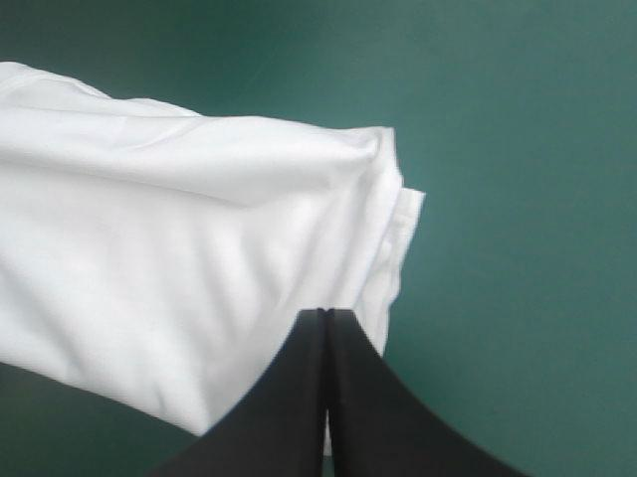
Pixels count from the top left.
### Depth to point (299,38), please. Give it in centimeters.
About 31.1 centimeters from the camera.

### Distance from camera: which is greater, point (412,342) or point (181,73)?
point (181,73)

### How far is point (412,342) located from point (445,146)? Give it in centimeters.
The distance is about 11.2 centimeters.

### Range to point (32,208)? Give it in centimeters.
27.6 centimeters or so.

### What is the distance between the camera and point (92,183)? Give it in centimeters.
Close to 27.9 centimeters.

